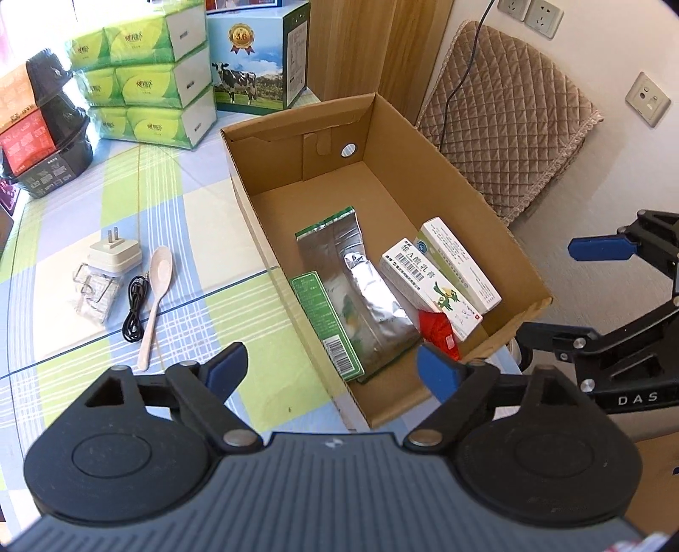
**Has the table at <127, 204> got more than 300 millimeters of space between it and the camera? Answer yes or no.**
yes

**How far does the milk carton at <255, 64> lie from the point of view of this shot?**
433 millimeters

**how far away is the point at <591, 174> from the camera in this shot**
521 millimeters

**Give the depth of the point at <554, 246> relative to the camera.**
699 millimeters

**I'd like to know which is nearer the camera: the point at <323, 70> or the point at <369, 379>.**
the point at <369, 379>

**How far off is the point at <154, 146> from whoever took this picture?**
481 millimeters

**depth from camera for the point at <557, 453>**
46 millimeters

